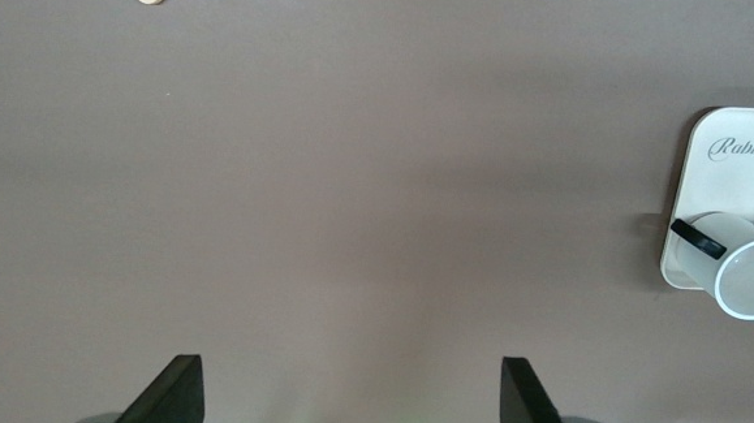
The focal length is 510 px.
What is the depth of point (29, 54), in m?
0.531
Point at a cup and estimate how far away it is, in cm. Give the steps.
Position in the image: (719, 263)
Edge pixels: (733, 215), (733, 315)
Size in the image = 315 - 215 = 100 px
Real size ≈ 11.0 cm
Depth = focal length × real size / size in the image = 510 × 11.0 / 100 = 56.1 cm
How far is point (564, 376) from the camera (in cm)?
66.6
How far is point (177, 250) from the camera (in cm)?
60.6
